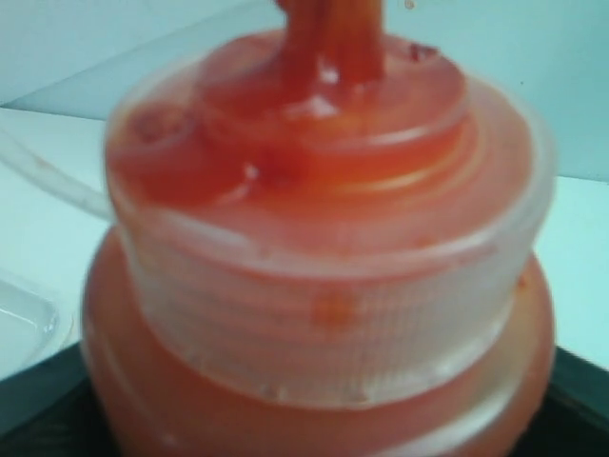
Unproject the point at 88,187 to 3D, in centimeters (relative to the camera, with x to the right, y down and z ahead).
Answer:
(-16.3, -1.7, 35.6)

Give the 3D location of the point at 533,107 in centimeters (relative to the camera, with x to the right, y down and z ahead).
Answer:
(16.9, -7.5, 34.8)

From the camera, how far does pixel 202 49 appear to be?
0.378 m

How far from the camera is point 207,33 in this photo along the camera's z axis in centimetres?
36.8

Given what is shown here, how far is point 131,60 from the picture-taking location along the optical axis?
0.401 meters

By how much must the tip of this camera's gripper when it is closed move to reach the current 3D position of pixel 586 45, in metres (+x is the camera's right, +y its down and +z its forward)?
(0.186, -0.143, 0.195)

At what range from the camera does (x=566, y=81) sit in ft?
1.089

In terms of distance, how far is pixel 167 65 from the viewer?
39.4cm

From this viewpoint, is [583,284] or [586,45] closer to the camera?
[583,284]

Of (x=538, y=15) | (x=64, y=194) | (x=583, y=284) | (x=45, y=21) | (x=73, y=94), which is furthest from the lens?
(x=73, y=94)

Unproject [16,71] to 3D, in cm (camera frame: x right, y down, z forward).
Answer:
(-26.8, -12.8, 44.1)

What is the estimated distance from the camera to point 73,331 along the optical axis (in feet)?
0.796

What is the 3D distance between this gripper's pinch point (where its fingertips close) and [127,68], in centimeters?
36.2

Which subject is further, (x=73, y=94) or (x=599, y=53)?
(x=73, y=94)

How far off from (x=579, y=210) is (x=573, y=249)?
0.048 m

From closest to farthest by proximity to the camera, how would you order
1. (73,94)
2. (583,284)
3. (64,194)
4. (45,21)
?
(583,284) → (64,194) → (45,21) → (73,94)

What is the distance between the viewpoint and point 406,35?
13.26 inches

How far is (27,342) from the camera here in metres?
0.241

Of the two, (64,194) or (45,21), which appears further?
(45,21)

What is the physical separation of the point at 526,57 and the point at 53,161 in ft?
1.217

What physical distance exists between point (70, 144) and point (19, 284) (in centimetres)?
17.3

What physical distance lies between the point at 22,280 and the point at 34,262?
0.017 meters

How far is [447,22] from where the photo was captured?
325mm

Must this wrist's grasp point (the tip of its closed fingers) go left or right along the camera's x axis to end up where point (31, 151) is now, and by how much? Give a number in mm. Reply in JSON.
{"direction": "left", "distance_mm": 231}

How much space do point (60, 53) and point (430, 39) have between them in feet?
1.031

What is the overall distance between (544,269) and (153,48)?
33.4cm
